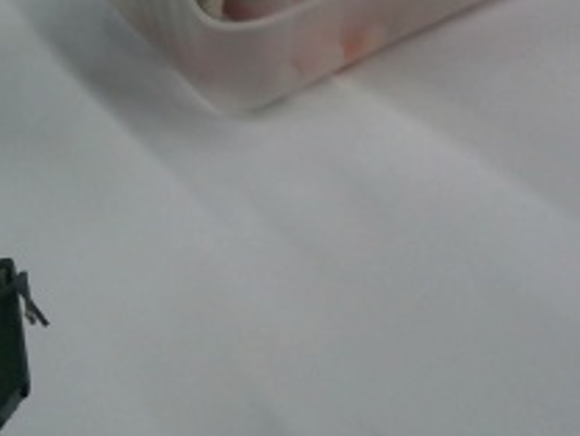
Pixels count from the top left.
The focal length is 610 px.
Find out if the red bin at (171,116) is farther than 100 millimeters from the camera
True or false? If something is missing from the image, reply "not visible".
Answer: not visible
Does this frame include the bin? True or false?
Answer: true
